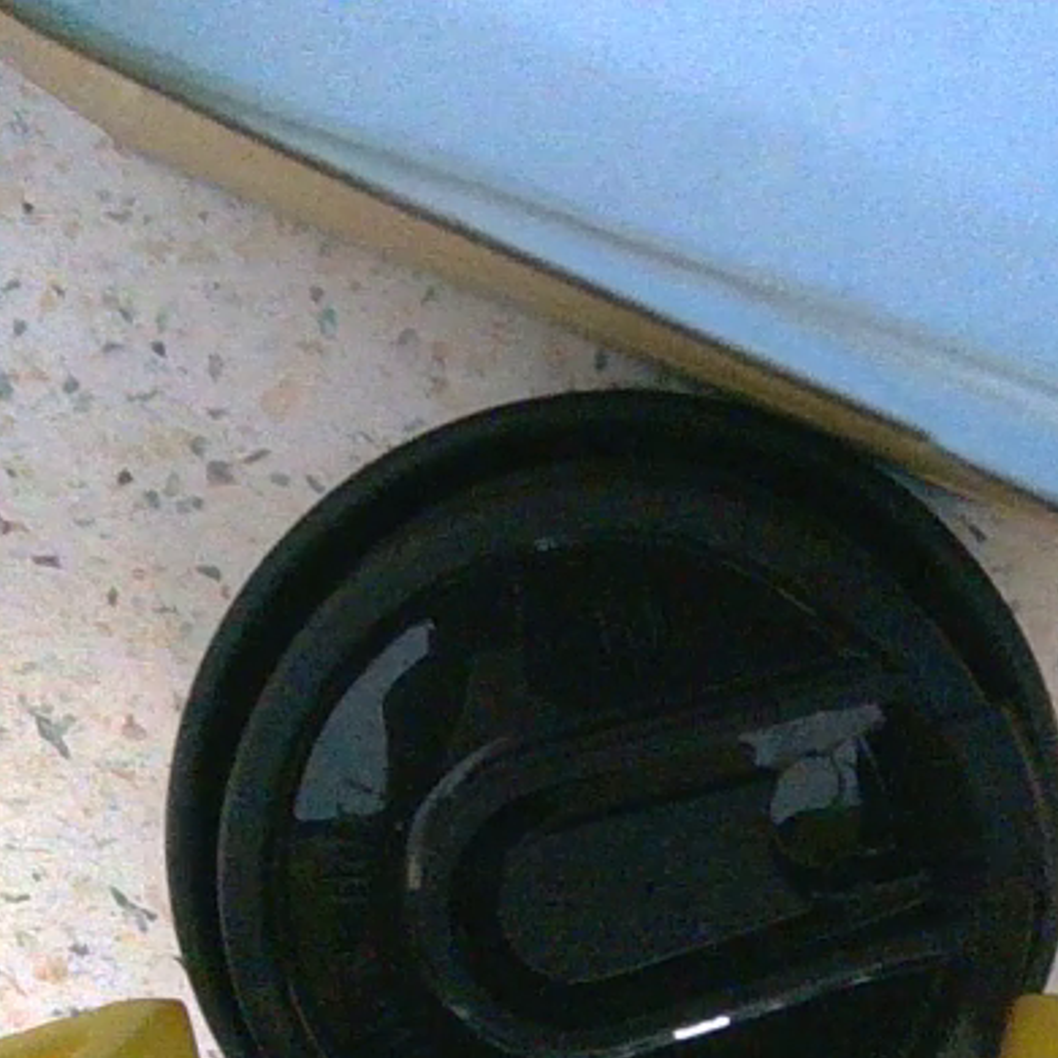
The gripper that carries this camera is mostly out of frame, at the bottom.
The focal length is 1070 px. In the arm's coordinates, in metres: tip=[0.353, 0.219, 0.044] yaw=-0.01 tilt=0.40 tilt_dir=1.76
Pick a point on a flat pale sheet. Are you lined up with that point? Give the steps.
Flat pale sheet: at (931, 215)
Going straight down, the gripper lands at: (598, 1048)
Error right in the image ≈ 0.027 m
Error up in the image ≈ 0.070 m
Image right, in the arm's axes = (cos(yaw), sin(yaw)) = (cos(-0.01), sin(-0.01)) = (1.000, -0.010)
Image up, in the arm's axes = (-sin(yaw), cos(yaw)) = (0.010, 1.000)
Move = error right × image right + error up × image up = 0.027 × (1.000, -0.010) + 0.070 × (0.010, 1.000) = (0.028, 0.070) m
Goal = tip + move = (0.353, 0.219) + (0.028, 0.070) = (0.381, 0.289) m
Length of the move = √(0.028² + 0.070²) = 0.075 m
Lined up (within 0.02 m)? 0.075 ≥ 0.02, so no
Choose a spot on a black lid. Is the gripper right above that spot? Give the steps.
Black lid: at (619, 839)
Going straight down, the gripper lands at: (598, 1048)
Error right in the image ≈ 0.002 m
Error up in the image ≈ 0.019 m
Image right, in the arm's axes = (cos(yaw), sin(yaw)) = (cos(-0.01), sin(-0.01)) = (1.000, -0.010)
Image up, in the arm's axes = (-sin(yaw), cos(yaw)) = (0.010, 1.000)
Move = error right × image right + error up × image up = 0.002 × (1.000, -0.010) + 0.019 × (0.010, 1.000) = (0.002, 0.019) m
Goal = tip + move = (0.353, 0.219) + (0.002, 0.019) = (0.355, 0.238) m
Length of the move = √(0.002² + 0.019²) = 0.019 m
Lined up (within 0.02 m)? 0.019 < 0.02, so yes
